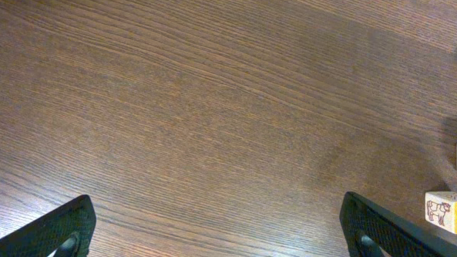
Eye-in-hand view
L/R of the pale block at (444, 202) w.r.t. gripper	right
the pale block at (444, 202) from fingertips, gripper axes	8.5 inches right, then 4.1 inches down, then 4.3 inches forward
